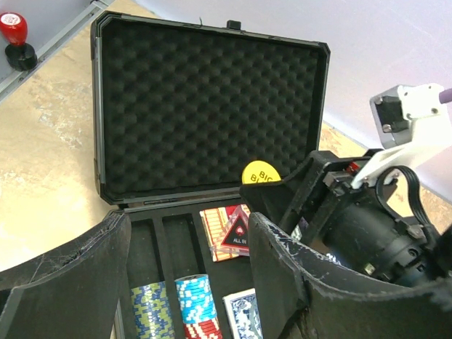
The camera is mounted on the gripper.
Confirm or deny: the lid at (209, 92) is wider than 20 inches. no
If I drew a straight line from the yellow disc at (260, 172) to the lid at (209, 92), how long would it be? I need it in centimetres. 13.2 centimetres
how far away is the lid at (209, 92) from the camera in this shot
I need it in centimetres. 41.2 centimetres
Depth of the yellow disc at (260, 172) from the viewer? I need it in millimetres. 353 millimetres
